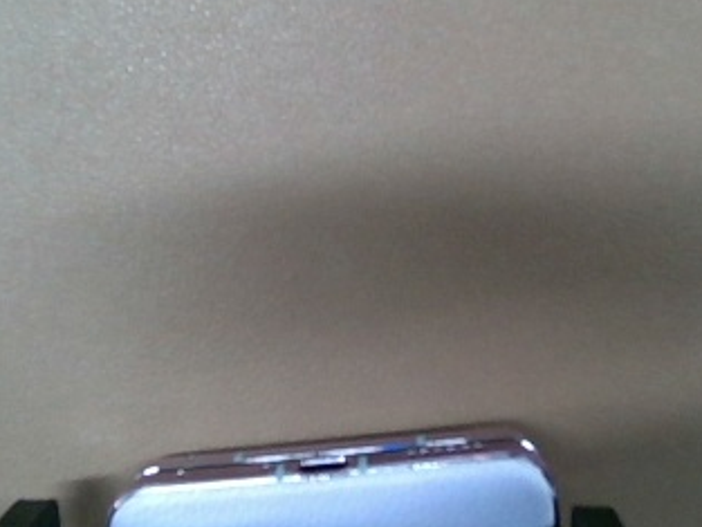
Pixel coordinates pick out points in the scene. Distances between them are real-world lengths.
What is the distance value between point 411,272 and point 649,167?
0.046 m

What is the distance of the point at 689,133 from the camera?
151 mm

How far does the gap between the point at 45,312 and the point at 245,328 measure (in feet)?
0.117

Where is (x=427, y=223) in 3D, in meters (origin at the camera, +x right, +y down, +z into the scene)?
(0.014, -0.007, 0.154)

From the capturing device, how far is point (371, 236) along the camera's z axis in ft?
0.506

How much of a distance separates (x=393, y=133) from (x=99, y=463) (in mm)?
80

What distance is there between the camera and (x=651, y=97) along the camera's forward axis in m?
0.150

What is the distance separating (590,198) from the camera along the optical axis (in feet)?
0.502

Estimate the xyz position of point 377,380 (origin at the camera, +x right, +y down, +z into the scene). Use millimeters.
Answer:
(5, 21, 158)

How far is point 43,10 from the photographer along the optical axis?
149 millimetres

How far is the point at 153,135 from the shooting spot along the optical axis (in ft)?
0.498

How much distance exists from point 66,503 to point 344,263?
0.220 feet

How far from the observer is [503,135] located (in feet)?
0.497

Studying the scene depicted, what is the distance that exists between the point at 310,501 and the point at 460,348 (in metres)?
0.037

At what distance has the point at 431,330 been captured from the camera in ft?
0.514

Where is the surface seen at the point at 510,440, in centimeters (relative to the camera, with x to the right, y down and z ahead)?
(2.8, 3.1, 15.5)

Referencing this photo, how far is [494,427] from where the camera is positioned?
0.159 metres

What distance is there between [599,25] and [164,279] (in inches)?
3.50
